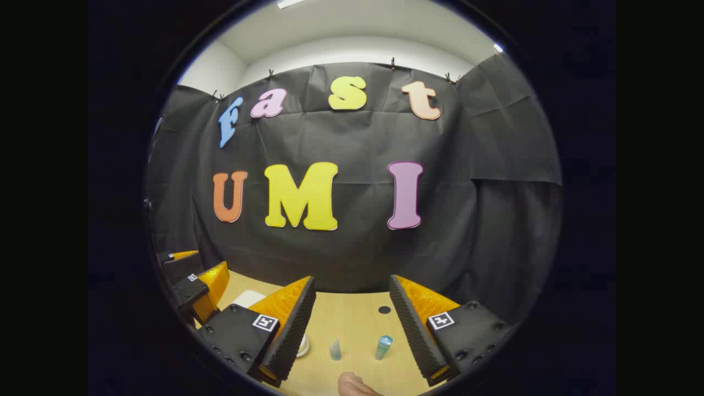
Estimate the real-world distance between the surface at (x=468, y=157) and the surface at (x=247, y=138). My estimate is 1154mm.
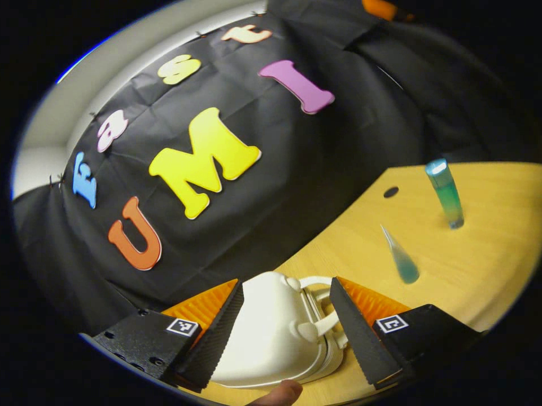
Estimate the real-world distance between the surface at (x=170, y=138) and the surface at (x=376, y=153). My estimate is 706mm.
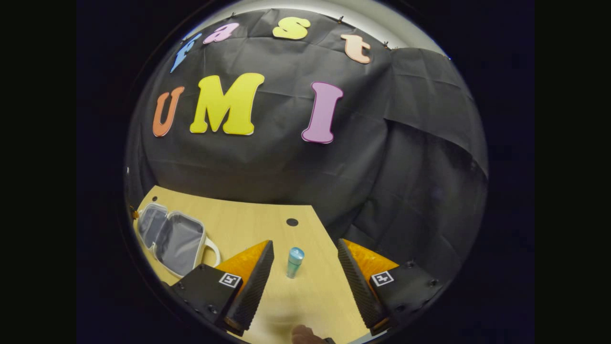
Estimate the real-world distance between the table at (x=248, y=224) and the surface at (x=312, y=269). My estimate is 353mm.
